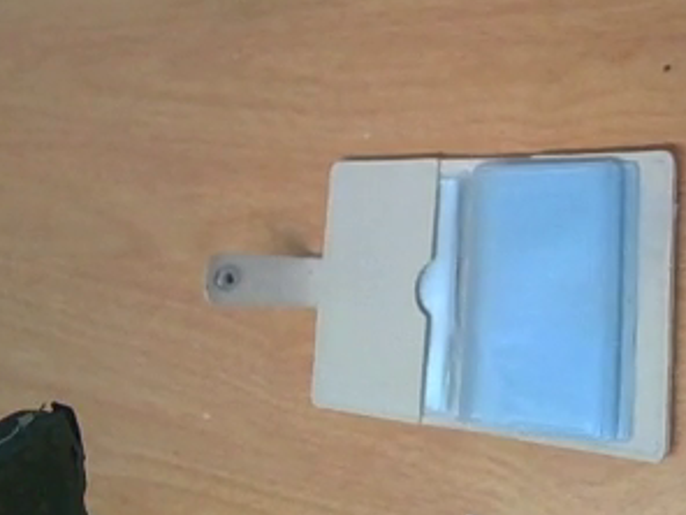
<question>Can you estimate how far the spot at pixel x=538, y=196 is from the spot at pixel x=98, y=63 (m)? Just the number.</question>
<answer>0.303</answer>
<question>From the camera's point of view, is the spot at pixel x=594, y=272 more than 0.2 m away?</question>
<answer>yes</answer>
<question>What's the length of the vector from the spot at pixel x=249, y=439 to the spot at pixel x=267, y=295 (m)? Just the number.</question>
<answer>0.070</answer>
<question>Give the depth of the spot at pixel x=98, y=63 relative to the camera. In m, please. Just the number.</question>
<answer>0.531</answer>
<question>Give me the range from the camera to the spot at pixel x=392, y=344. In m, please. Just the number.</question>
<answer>0.374</answer>
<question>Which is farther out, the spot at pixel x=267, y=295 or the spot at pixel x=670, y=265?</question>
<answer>spot at pixel x=267, y=295</answer>
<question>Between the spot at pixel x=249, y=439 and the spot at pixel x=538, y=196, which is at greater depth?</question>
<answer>spot at pixel x=249, y=439</answer>
